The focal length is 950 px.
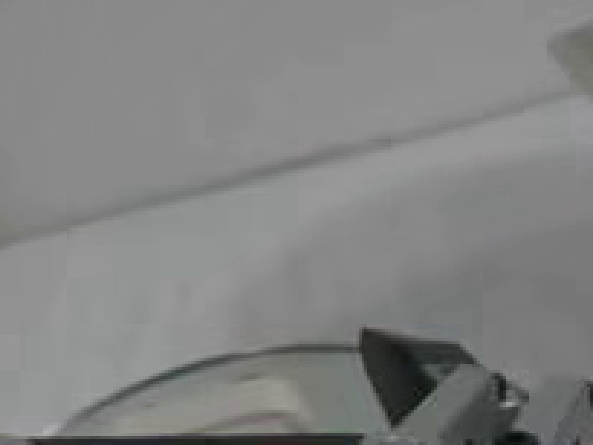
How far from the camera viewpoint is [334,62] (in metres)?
0.741

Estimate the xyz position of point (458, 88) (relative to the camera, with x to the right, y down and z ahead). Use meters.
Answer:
(0.121, -0.104, 0.758)

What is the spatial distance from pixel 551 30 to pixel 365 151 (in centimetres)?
16.4

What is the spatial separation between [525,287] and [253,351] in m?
0.146

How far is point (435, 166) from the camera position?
0.703 metres

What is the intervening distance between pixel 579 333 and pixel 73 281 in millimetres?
337

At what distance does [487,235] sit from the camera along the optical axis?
59.2 cm

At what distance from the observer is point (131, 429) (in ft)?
1.578

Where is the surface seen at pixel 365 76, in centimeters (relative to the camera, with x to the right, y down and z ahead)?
(5.1, -11.3, 74.7)

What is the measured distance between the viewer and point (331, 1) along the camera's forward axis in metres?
0.722

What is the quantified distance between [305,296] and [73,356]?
0.465ft

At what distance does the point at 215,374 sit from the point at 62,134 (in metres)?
0.310

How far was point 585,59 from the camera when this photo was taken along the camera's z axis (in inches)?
16.83

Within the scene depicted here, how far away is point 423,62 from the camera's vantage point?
2.452 feet

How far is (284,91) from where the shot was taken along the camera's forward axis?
29.39 inches

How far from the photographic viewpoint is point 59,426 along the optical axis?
499 millimetres

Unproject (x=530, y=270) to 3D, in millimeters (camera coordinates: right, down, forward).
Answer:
(122, 24, 547)

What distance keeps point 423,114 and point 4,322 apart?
14.06 inches
